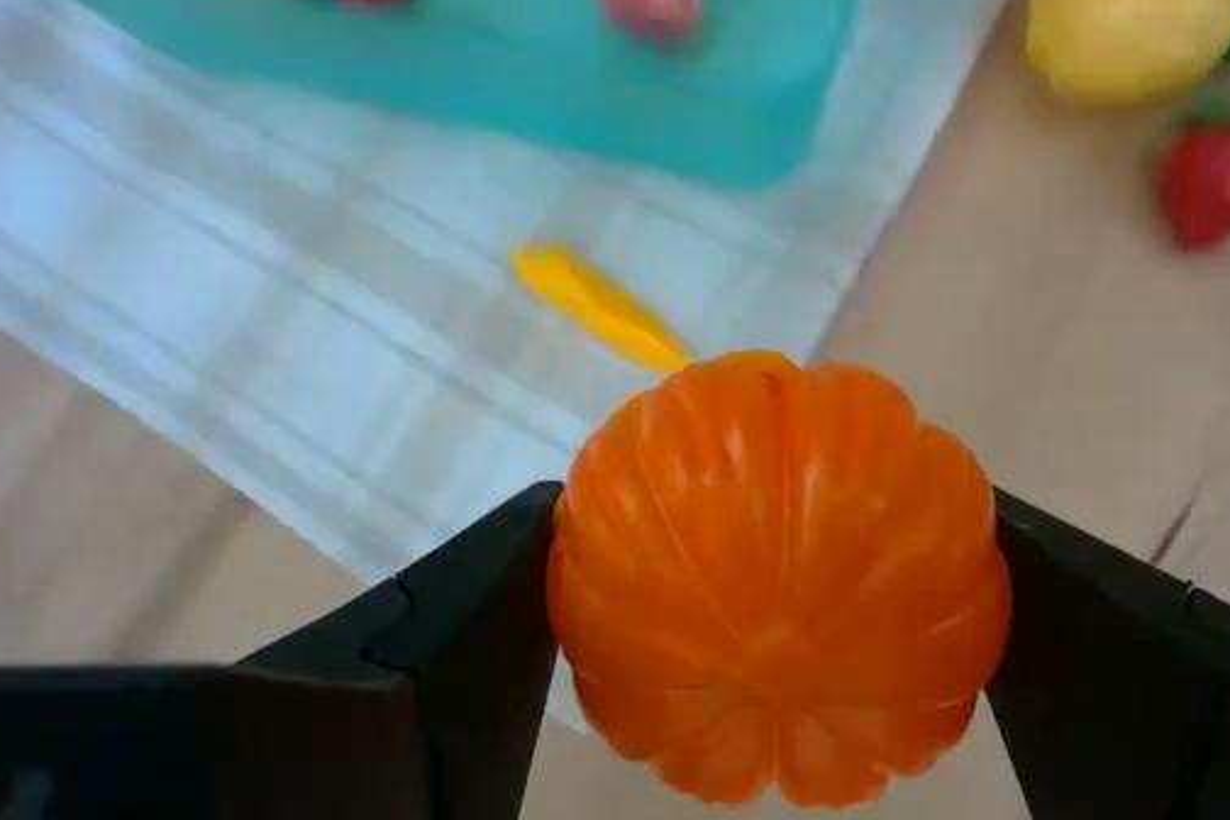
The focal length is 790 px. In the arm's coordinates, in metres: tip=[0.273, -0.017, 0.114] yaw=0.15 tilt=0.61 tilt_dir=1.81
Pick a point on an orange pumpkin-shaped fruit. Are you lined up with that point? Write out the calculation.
Orange pumpkin-shaped fruit: pixel (779, 589)
Going straight down, the gripper lands at: (744, 526)
Error right in the picture ≈ 0.002 m
Error up in the picture ≈ -0.009 m
Picture right, in the arm's axes = (cos(yaw), sin(yaw)) = (cos(0.15), sin(0.15)) = (0.989, 0.149)
Picture up, in the arm's axes = (-sin(yaw), cos(yaw)) = (-0.149, 0.989)
Move = error right × picture right + error up × picture up = 0.002 × (0.989, 0.149) + (-0.009) × (-0.149, 0.989) = (0.003, -0.009) m
Target = tip + move = (0.273, -0.017) + (0.003, -0.009) = (0.276, -0.026) m
Distance to move = √(0.003² + (-0.009)²) = 0.009 m
Lined up (within 0.02 m)? 0.009 < 0.02, so yes
